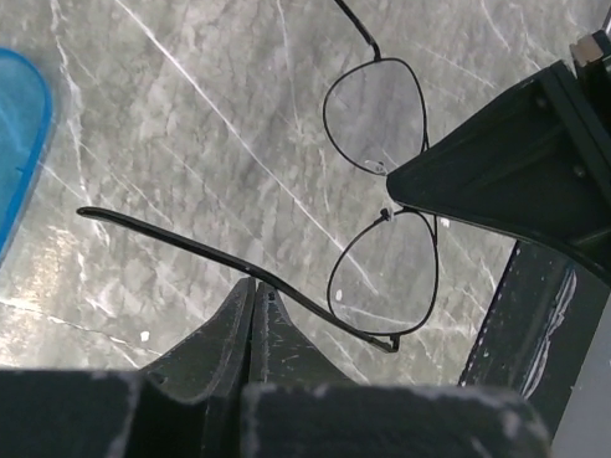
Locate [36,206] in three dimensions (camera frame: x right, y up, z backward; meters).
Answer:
(-0.167, 0.014, -0.291)

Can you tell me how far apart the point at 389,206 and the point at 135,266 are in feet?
0.63

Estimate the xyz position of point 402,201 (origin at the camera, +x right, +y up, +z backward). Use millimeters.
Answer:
(44, 12, -225)

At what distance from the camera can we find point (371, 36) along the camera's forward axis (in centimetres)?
36.1

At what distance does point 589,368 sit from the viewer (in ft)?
1.50

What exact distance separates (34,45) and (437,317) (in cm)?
34.7

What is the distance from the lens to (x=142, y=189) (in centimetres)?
31.2

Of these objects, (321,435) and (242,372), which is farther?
(242,372)

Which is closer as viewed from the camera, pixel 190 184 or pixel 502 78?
pixel 190 184

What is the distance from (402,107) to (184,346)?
0.32 metres

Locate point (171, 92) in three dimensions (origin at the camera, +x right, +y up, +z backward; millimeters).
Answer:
(-88, 89, -315)

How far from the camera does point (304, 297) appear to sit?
35.2 cm

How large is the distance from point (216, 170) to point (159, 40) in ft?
0.30

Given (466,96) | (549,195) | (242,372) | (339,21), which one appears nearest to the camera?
(242,372)

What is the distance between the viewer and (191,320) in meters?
0.33

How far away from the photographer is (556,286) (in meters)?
0.44

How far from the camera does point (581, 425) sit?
1.513 ft

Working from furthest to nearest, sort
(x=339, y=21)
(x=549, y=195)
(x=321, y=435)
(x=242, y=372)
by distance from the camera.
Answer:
1. (x=339, y=21)
2. (x=549, y=195)
3. (x=242, y=372)
4. (x=321, y=435)

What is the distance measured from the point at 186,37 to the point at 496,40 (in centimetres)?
24.7

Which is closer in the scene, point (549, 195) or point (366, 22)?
point (549, 195)

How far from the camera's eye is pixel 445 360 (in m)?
0.41

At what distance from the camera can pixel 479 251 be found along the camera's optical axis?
409 mm

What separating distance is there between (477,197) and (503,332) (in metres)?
0.26
